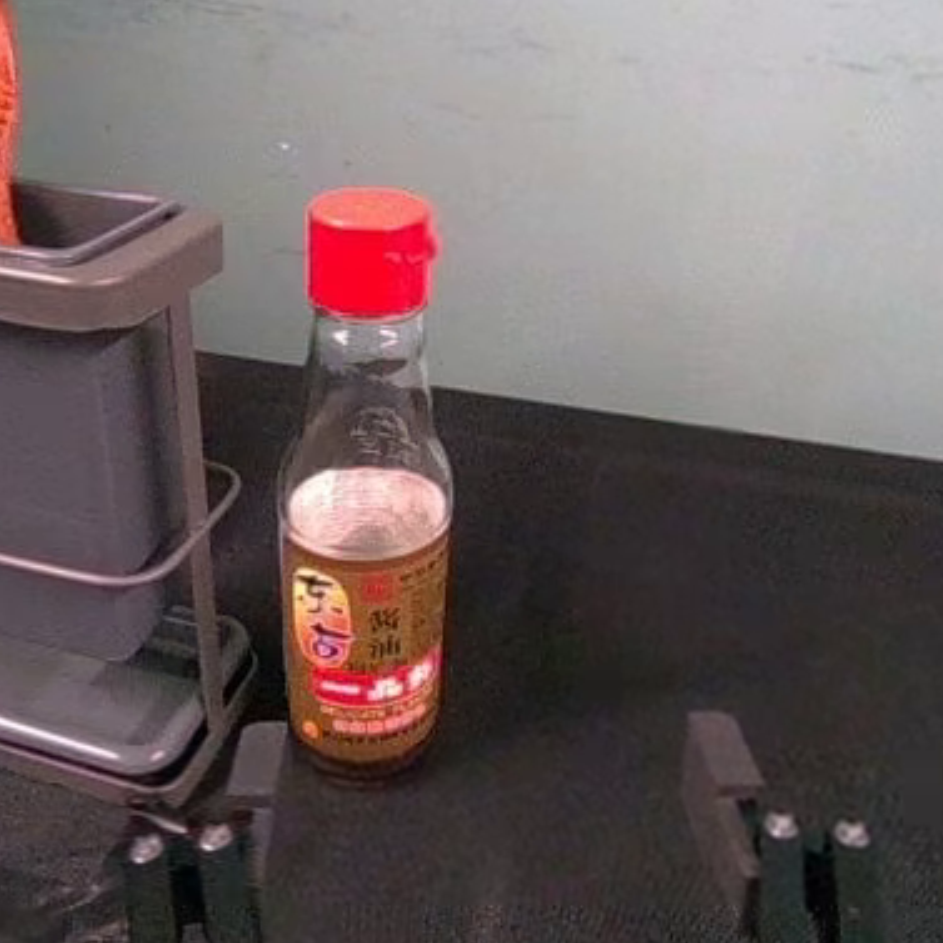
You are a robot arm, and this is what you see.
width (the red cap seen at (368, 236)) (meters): 0.03
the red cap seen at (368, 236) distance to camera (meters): 0.23
